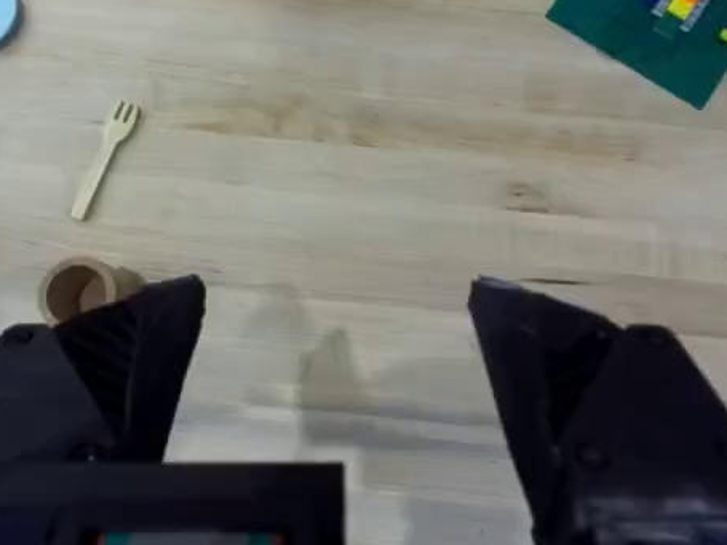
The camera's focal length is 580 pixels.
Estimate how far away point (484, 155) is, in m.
0.51
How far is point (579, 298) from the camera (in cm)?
47.9
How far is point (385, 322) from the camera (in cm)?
47.5
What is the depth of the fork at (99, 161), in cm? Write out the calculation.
Physical span ≈ 11.0 cm
Endpoints: (71, 215), (130, 105)
Apparent span = √((130 - 71)² + (215 - 105)²) = 125 px
Distance = focal length × physical span / apparent span = 580 × 11.0 / 125 = 51.0 cm
